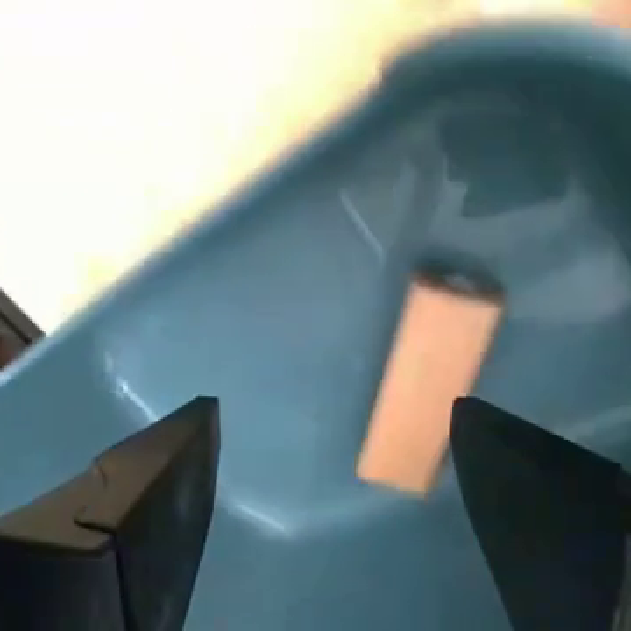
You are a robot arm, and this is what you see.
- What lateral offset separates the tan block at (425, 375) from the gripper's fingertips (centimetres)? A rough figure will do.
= right by 3
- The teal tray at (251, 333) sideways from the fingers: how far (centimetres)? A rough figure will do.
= left by 2
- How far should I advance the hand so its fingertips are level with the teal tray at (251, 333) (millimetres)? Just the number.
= 83
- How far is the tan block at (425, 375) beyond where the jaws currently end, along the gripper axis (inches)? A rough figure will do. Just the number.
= 2
